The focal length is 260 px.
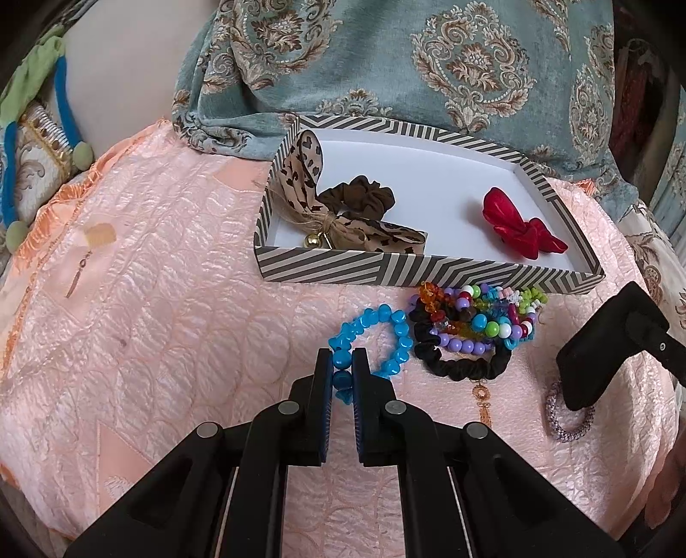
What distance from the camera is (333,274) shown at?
0.168 m

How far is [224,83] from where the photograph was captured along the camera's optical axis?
26.7 cm

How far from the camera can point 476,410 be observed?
0.131 meters

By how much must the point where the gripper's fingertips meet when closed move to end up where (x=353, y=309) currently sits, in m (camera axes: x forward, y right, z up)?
(0.038, 0.007, 0.021)

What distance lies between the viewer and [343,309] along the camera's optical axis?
168 mm

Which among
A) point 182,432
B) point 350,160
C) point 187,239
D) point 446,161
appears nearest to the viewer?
point 182,432

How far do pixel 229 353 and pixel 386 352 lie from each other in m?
0.092

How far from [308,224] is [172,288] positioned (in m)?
0.109

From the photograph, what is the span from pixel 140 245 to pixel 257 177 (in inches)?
5.70

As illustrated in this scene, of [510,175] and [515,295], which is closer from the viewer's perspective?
[515,295]

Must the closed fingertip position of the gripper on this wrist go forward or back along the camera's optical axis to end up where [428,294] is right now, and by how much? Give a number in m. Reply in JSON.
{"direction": "forward", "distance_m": 0.023}

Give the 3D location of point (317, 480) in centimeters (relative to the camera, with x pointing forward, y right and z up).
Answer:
(10.3, -1.3, -9.4)

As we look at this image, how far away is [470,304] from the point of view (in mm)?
164

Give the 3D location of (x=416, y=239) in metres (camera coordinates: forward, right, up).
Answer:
(0.174, 0.050, 0.033)

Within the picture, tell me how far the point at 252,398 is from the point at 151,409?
0.063 m

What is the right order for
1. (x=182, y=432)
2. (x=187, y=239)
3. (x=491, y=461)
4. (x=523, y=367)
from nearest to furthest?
(x=491, y=461), (x=182, y=432), (x=523, y=367), (x=187, y=239)

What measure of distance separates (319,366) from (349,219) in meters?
0.116

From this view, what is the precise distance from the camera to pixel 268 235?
0.176m

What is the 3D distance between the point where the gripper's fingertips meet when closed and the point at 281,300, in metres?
0.058

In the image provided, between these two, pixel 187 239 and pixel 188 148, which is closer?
pixel 187 239

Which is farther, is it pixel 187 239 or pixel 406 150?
pixel 406 150

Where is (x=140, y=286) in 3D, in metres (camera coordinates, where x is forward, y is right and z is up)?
(0.144, -0.142, 0.001)

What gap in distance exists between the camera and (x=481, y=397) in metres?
0.137

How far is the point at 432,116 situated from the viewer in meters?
0.308

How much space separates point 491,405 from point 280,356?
5.20 inches

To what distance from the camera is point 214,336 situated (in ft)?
0.470

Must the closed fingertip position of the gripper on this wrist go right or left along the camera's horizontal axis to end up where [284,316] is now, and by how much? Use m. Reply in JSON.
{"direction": "left", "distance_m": 0.036}
